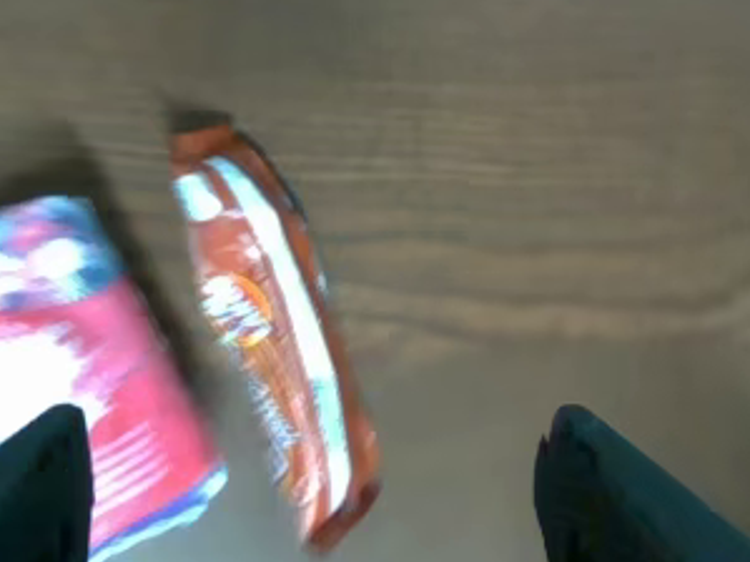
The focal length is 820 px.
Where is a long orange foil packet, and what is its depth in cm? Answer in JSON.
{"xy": [262, 277], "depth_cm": 32.3}
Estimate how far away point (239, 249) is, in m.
0.326
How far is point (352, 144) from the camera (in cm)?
37.8
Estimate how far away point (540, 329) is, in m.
0.385
